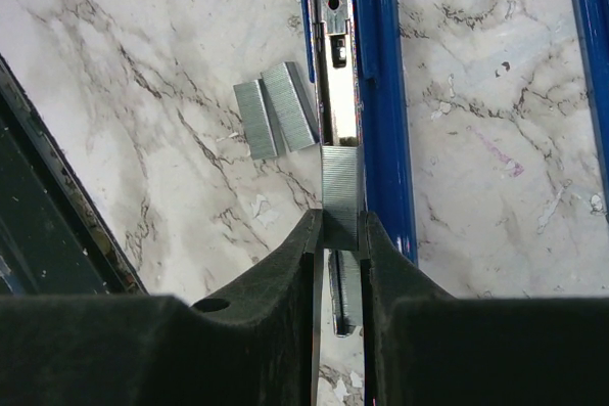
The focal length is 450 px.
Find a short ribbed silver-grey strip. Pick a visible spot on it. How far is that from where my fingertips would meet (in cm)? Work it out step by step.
Where the fingertips would meet: at (345, 219), depth ≈ 14.9 cm
Short ribbed silver-grey strip: at (281, 79), depth ≈ 17.9 cm
Forward = object depth - fingertip depth = 17.9 - 14.9 = 3.0 cm
Right of the fingertips ≈ -2.7 cm
Down from the fingertips ≈ -5.3 cm
Total distance = sqrt(forward^2 + right^2 + down^2) = sqrt(3.0^2 + (-2.7)^2 + (-5.3)^2) = 6.7 cm
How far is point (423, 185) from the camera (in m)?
0.179
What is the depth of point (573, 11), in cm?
15.1
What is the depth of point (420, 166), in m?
0.178
